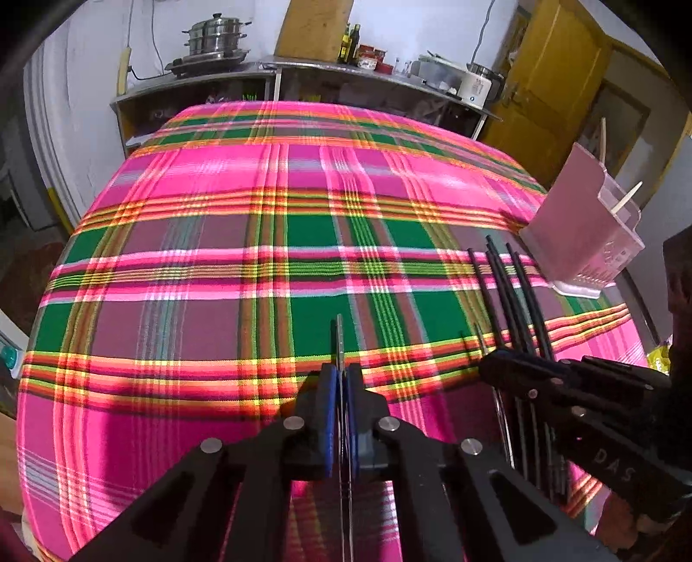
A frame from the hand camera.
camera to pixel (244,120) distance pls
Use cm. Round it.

Its depth is about 30 centimetres.

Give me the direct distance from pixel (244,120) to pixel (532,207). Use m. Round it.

Roughly 0.46 metres.

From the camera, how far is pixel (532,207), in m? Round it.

Pixel (532,207) sits about 0.33 metres away.

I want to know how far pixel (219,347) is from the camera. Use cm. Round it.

Approximately 13 centimetres.

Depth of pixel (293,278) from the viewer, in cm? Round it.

Pixel (293,278) sits about 16 centimetres away.

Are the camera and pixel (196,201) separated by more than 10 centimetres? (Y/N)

Y.

